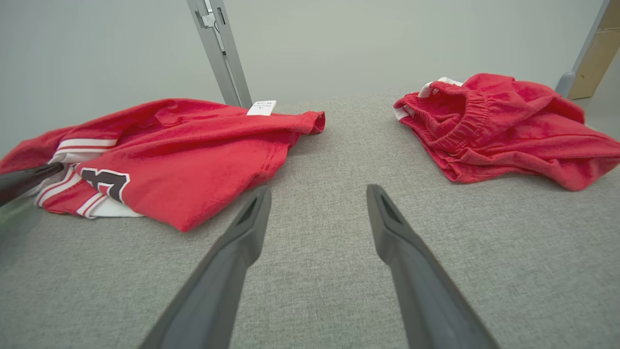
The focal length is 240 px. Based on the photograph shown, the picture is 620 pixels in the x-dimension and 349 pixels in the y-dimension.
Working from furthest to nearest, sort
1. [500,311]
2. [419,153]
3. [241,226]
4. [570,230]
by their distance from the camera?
[419,153] > [570,230] > [500,311] > [241,226]

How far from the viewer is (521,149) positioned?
0.19 meters

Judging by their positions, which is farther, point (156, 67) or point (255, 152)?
point (156, 67)

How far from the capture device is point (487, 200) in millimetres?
186

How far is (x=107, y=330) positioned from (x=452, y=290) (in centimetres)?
19.9

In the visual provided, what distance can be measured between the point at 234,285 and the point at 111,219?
220 millimetres

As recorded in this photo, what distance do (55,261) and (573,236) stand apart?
40.0 centimetres

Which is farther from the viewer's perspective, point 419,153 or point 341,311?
point 419,153

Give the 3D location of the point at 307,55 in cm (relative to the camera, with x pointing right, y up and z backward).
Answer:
(-0.3, 31.1, -62.0)

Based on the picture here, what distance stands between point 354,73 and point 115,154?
0.59 metres

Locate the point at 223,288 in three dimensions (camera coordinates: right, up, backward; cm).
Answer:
(-2.3, -3.1, -6.4)

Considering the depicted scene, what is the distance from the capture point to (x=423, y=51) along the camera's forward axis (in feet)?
2.06

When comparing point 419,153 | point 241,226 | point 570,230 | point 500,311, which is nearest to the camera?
point 241,226

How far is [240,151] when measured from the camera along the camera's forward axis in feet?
0.72

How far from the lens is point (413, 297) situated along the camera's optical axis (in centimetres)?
6.3

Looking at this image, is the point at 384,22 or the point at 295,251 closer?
the point at 295,251

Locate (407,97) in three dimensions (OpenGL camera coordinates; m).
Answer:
(0.113, 0.087, -0.270)

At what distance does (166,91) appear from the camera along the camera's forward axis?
0.65m

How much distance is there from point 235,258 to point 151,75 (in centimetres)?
73.8

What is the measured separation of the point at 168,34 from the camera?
1.865 feet

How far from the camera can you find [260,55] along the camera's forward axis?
2.021 ft

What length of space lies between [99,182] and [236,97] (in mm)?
512

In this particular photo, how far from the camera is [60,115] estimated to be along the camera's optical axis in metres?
0.67
